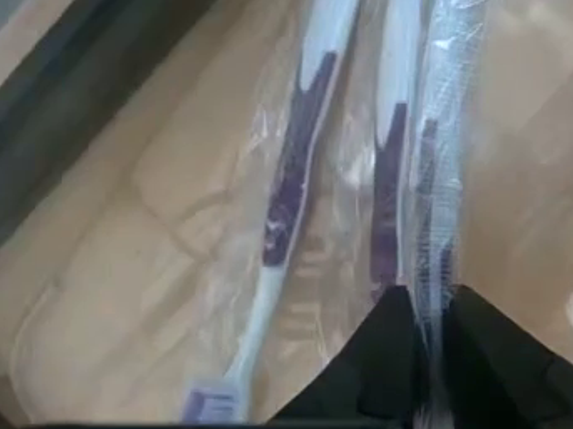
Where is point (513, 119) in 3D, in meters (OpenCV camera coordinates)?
(0.065, -0.027, 0.146)

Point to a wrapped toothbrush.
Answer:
[436,154]

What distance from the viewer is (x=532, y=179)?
0.14 metres

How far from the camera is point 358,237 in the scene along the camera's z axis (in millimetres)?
153

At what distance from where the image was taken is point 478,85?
14.8 centimetres

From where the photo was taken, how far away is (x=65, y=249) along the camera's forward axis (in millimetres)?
175

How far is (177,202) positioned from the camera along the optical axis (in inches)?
6.55

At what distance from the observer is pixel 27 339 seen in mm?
178

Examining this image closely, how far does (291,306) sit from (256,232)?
0.02 meters

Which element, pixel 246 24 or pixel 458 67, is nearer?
pixel 458 67

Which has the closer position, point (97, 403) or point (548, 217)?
point (548, 217)

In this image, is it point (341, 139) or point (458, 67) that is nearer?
point (458, 67)

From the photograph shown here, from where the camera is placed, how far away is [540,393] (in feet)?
0.20

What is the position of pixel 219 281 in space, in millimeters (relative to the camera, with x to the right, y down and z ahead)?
(-18, 19, 162)

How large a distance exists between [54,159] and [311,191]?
0.08m

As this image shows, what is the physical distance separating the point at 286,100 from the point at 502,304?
8.5 centimetres

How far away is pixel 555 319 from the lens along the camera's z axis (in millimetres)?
144

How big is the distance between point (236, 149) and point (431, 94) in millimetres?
59
